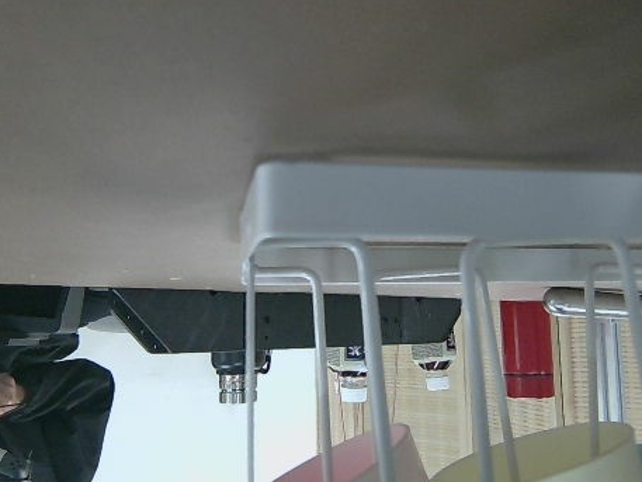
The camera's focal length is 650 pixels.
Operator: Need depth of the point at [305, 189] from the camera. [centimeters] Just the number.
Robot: 12.1
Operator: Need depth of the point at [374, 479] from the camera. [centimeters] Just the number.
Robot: 19.7
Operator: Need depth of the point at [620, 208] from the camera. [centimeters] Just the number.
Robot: 13.1
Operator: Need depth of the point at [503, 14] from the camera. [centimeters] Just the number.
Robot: 6.8
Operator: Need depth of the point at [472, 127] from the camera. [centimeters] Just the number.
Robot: 10.6
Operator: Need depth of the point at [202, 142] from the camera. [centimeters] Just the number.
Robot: 11.5
